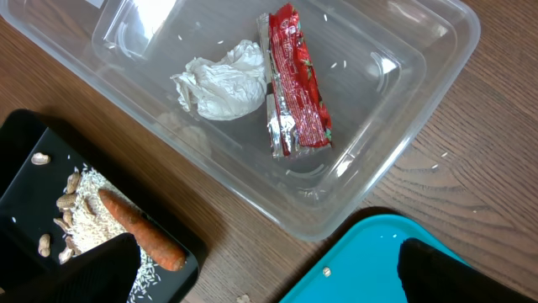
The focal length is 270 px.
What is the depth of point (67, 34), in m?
0.318
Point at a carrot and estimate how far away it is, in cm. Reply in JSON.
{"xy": [163, 249], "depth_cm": 28.9}
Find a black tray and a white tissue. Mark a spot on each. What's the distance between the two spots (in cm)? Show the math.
Black tray: at (32, 183), depth ~ 33.4 cm
White tissue: at (223, 85), depth ~ 24.9 cm
Offset in the image plane ~ 27.0 cm
Depth offset = 33.4 - 24.9 = 8.5 cm
Distance = sqrt(offset in the image plane**2 + depth offset**2) = sqrt(27.0**2 + 8.5**2) = 28.3 cm
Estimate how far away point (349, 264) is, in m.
0.290
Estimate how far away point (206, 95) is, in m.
0.251
